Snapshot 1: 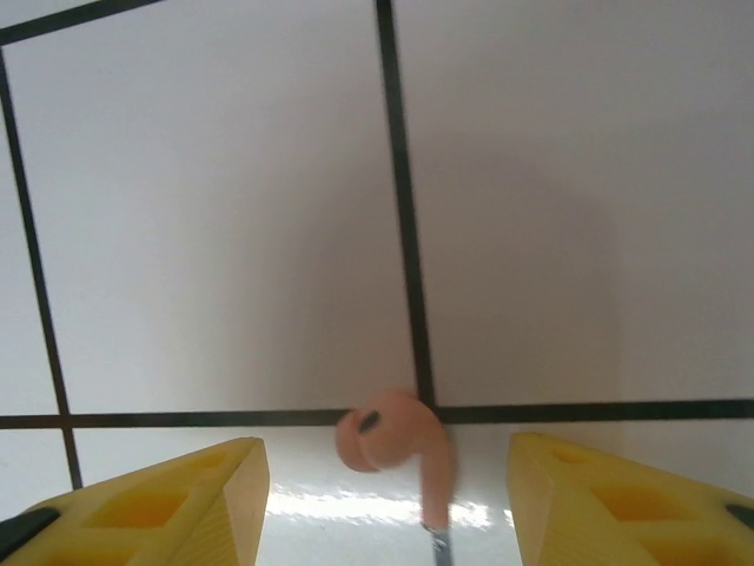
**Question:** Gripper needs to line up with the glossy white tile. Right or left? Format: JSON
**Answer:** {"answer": "left"}

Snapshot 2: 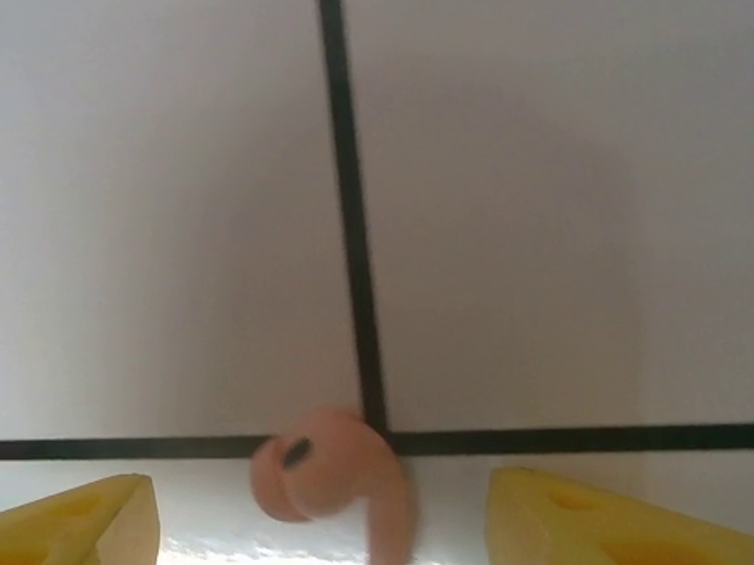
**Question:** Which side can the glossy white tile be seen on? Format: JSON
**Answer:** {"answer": "left"}

